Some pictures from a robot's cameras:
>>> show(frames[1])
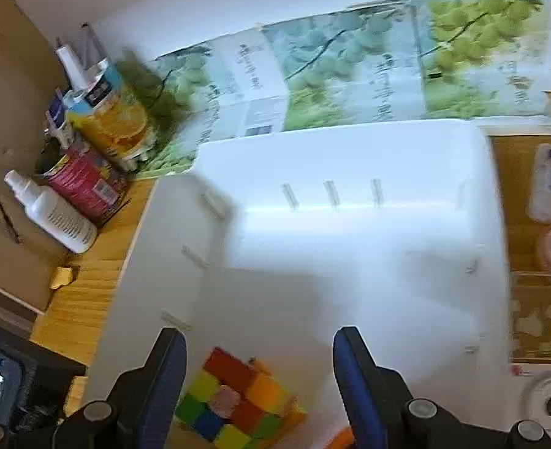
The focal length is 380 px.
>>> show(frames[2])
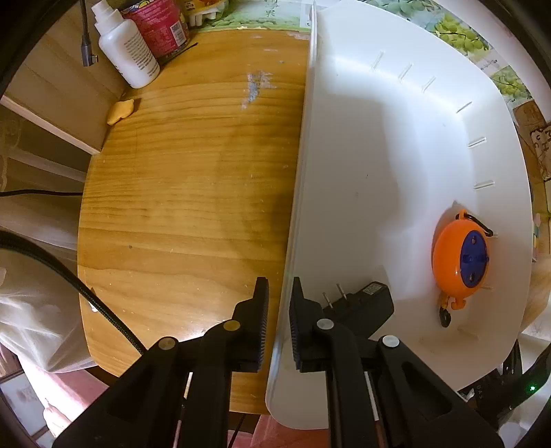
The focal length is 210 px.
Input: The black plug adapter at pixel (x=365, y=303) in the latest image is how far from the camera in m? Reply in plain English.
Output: About 0.139m.
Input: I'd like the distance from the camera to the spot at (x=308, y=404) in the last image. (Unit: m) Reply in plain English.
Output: About 0.147m.
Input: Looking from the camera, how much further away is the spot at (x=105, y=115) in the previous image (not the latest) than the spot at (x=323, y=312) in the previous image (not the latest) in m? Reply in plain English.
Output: The spot at (x=105, y=115) in the previous image (not the latest) is 0.109m farther back.
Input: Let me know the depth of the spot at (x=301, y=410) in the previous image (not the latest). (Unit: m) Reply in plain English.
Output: Roughly 0.227m from the viewpoint.
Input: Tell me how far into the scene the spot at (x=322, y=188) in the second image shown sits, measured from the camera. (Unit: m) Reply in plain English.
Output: That's 0.169m.
